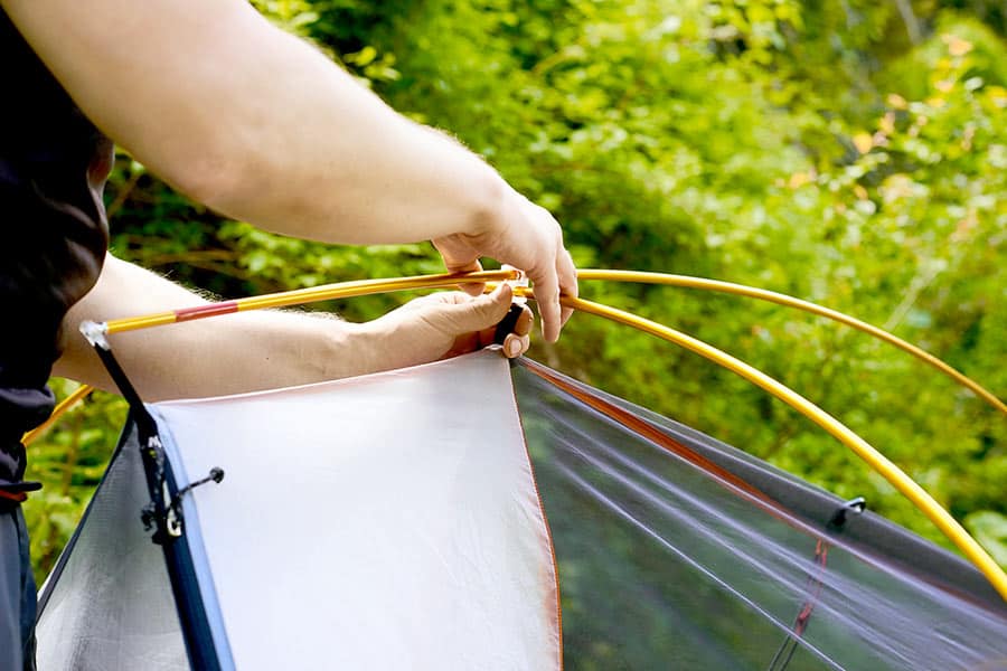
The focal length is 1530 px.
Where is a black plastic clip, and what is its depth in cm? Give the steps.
Pixel: (173, 510)
Endpoints: (148, 530), (220, 468)
Apparent size = √((220 − 148)² + (530 − 468)²) = 95 px
Real size ≈ 7.3 cm
Distance from the camera = focal length × real size / apparent size = 1530 × 7.3 / 95 = 117.6 cm
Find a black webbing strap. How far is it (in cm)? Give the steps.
Pixel: (128, 393)
Endpoints: (99, 342), (151, 436)
Apparent size = √((151 − 99)² + (436 − 342)²) = 107 px
Real size ≈ 8.2 cm
Distance from the camera = focal length × real size / apparent size = 1530 × 8.2 / 107 = 117.3 cm
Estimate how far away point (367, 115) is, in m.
1.017
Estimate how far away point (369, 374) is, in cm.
135.0
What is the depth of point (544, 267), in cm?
121.7
